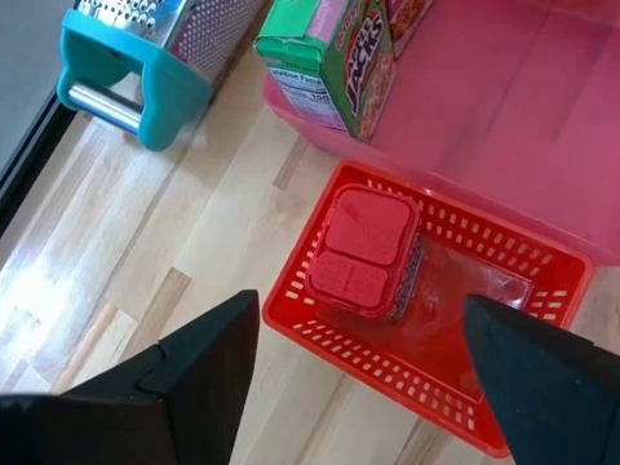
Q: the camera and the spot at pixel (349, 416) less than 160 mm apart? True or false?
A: false
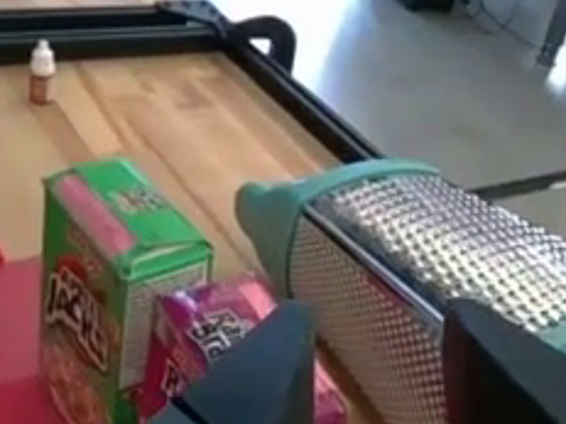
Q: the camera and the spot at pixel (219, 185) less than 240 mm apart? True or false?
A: false
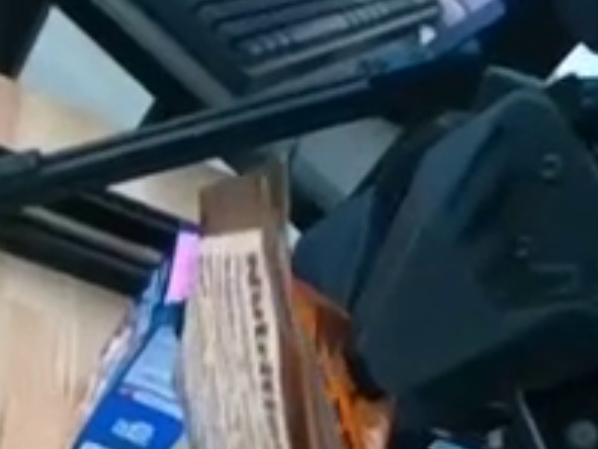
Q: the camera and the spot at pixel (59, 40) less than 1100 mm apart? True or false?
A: true
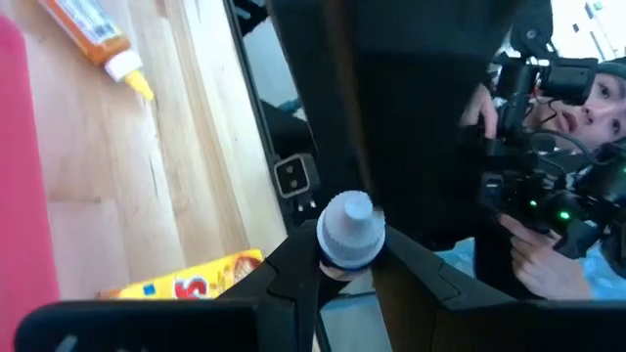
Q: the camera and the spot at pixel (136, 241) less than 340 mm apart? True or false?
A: true
